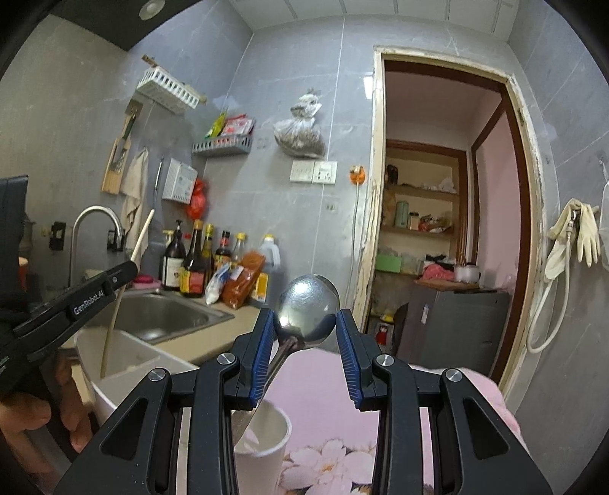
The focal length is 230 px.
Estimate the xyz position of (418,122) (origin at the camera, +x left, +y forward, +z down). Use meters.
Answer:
(-1.128, 1.804, -1.274)

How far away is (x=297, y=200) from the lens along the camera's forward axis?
0.847 m

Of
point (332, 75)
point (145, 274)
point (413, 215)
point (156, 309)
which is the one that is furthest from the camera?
point (413, 215)

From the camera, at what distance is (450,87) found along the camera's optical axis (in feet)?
3.842

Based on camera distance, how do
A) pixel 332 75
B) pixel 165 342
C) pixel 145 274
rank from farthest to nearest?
pixel 332 75 → pixel 145 274 → pixel 165 342

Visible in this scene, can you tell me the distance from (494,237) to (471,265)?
0.280 meters

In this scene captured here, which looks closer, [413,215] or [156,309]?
[156,309]

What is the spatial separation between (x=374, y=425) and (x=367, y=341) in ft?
0.839

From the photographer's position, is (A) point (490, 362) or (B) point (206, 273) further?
(A) point (490, 362)

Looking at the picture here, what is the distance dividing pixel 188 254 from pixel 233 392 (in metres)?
0.782

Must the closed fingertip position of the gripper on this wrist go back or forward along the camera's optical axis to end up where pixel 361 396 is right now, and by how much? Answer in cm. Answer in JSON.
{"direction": "back", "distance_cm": 6.2}

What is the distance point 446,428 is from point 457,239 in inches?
85.26

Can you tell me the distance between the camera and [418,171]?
6.387 feet

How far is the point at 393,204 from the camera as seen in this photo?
6.558 ft

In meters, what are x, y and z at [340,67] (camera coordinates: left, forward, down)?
(-0.174, 0.810, -0.852)

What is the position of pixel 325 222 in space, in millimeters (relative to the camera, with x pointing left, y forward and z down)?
(-82, 815, -112)

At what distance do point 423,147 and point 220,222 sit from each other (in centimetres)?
192.7

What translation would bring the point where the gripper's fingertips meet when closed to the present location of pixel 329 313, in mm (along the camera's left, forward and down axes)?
(-15, 0, -3)

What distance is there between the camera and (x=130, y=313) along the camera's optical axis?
584mm

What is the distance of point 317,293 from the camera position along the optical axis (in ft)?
0.447

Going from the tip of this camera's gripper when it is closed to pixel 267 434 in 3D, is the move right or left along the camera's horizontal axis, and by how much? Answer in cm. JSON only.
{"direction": "left", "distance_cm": 2.2}

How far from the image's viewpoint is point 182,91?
2.044ft

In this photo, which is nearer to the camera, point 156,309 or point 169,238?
point 156,309

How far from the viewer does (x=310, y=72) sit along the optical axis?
85.1 cm

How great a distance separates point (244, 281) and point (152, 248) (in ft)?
1.328

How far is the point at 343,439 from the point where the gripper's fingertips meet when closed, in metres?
0.214

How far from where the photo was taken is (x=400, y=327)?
1.596 metres
